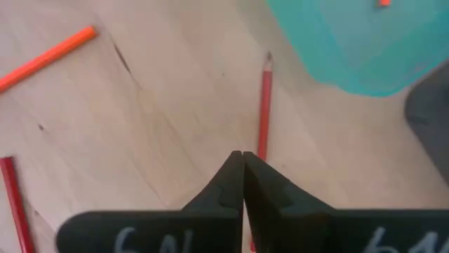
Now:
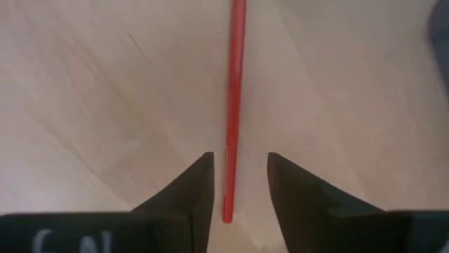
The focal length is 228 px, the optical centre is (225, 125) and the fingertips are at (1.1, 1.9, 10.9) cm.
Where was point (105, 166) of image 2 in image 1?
[172, 198]
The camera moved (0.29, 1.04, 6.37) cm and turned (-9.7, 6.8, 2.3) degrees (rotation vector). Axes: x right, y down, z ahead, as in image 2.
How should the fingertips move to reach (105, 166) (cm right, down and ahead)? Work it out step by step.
Same point in image 1: (172, 198)
Lens distortion: small
Without the rotation = (172, 198) rotated by (9.7, -6.8, -2.3) degrees = (147, 162)
Parallax in x = 147 − 105 = 42 px
Pixels from centre = 147 − 225 = -78 px
Depth = (focal length × move right − pixels from centre × move ahead) ÷ parallax = (228 × 0.29 − (-78) × 6.37) ÷ 42 = (66.12 − (-496.86)) ÷ 42 = 562.98 ÷ 42 = 13.4 cm
Right of the camera = (x − centre x) × depth ÷ focal length = (105 − 225) × 13.4 ÷ 228 = -7.1 cm
Down from the camera = (y − centre y) × depth ÷ focal length = (166 − 125) × 13.4 ÷ 228 = 2.4 cm
Offset = (right, down, depth) − fingertips = (-7.1, 2.4, 13.4) − (1.1, 1.9, 10.9) = (-8.2, 0.5, 2.5) cm
Between the fingers? no
